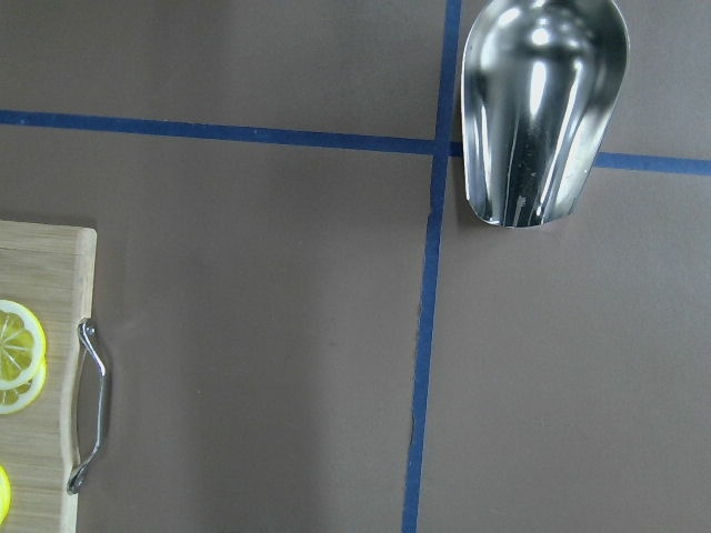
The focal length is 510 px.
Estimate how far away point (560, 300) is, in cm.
34.2
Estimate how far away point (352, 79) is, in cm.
34.2
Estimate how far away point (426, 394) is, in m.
0.346
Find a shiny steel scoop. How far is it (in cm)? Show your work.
Location: (543, 106)
Edges: (460, 113), (612, 113)
Apparent size = 612 - 460 = 152 px
Real size ≈ 9.2 cm
Distance from the camera = focal length · real size / apparent size = 510 · 9.2 / 152 = 30.9 cm
